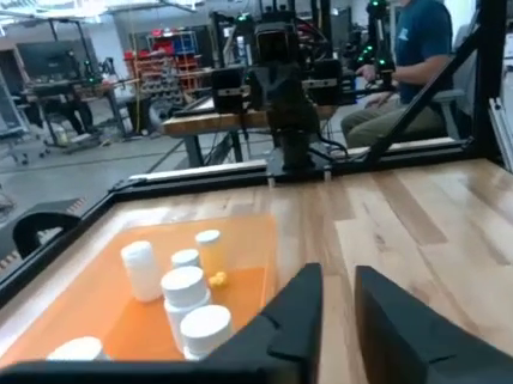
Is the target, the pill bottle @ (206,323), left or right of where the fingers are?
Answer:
left
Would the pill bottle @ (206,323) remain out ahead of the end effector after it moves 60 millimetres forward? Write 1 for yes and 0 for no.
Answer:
1
